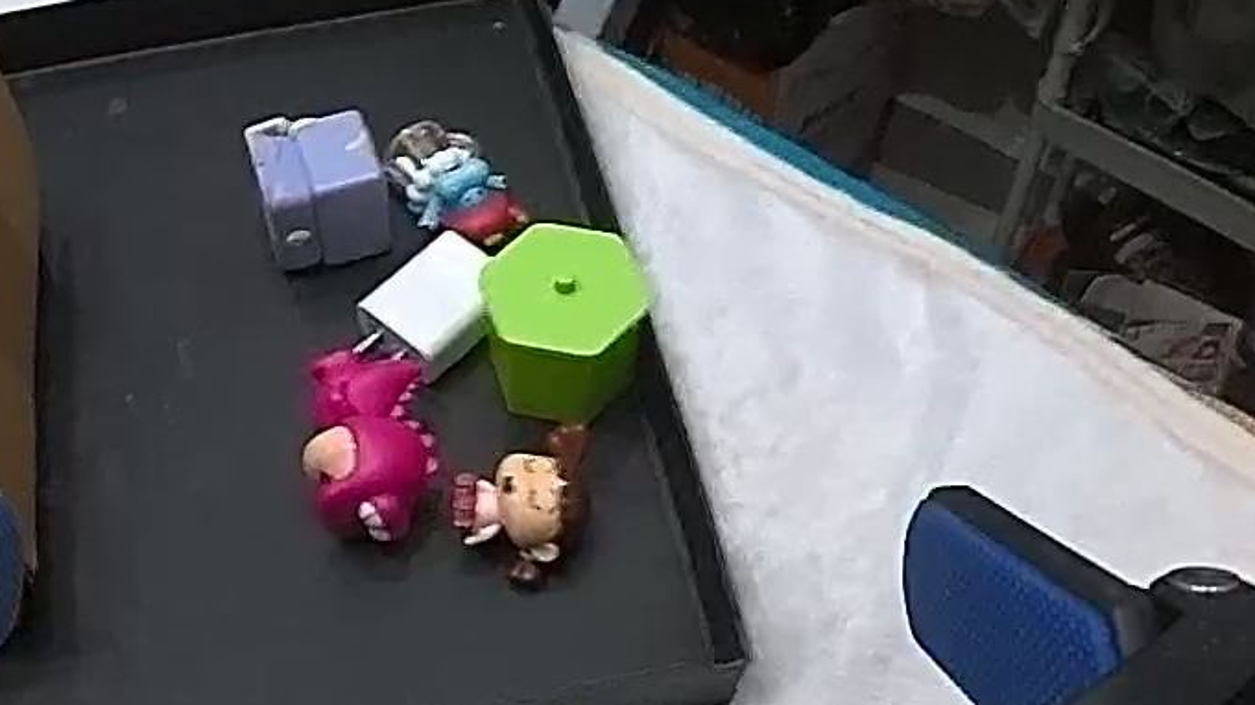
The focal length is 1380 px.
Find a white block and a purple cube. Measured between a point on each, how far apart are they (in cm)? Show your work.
White block: pixel (430, 299), depth ≈ 45.3 cm
Purple cube: pixel (314, 189), depth ≈ 46.1 cm
Gap across the image ≈ 5.3 cm
Depth gap = 46.1 - 45.3 = 0.8 cm
Total distance = √(gap across the image² + depth gap²) = √(5.3² + 0.8²) = 5.4 cm
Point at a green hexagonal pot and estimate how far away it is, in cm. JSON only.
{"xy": [563, 318], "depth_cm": 41.3}
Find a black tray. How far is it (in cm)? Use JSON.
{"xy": [347, 702], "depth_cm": 36.9}
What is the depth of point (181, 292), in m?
0.48
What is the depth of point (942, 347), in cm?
43.5
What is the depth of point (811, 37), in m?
0.87
